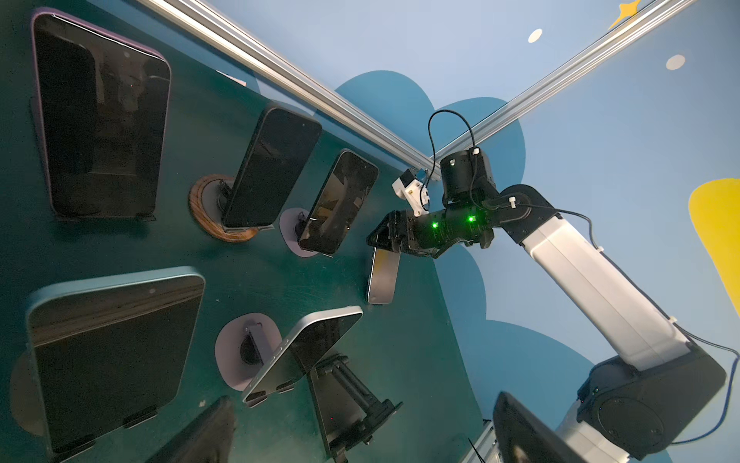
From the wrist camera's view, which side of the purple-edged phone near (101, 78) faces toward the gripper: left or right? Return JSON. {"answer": "right"}
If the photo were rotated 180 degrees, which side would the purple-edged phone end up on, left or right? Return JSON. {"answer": "right"}
